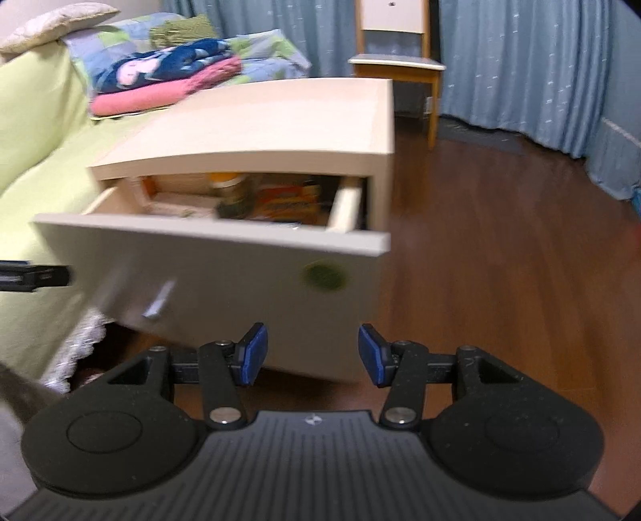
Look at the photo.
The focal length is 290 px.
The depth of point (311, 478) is 4.1 centimetres.
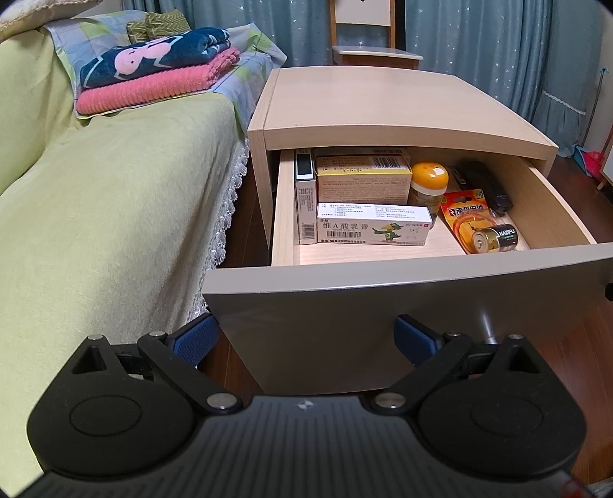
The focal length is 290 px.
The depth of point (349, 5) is 104.8 centimetres.
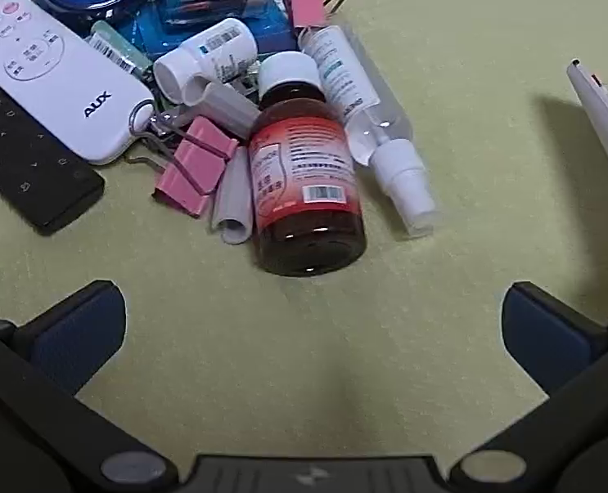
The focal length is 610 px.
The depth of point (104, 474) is 6.6 centimetres.
